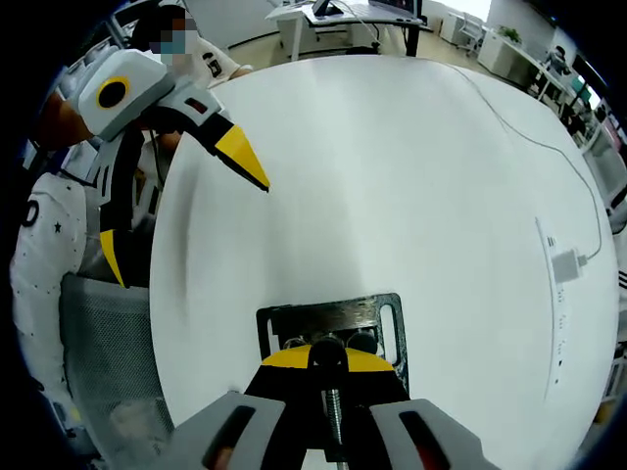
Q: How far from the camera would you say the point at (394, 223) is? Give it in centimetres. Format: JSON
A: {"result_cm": 20.1}
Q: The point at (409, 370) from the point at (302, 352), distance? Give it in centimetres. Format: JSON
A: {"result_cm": 13.1}
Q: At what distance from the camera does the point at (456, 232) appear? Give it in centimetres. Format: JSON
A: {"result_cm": 19.1}
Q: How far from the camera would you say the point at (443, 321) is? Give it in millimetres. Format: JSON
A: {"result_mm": 170}
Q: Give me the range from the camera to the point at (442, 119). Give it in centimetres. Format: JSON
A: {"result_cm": 23.4}
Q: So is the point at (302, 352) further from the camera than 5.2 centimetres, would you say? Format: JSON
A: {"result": true}
